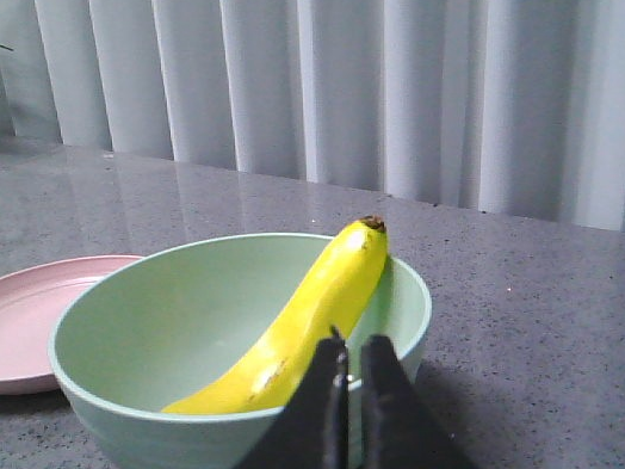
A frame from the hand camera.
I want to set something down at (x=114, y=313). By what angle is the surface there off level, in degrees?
Around 71°
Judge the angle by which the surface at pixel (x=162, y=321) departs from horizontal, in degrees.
Around 67°
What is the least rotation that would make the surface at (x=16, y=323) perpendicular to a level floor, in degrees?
Around 88°
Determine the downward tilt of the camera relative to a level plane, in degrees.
Around 21°
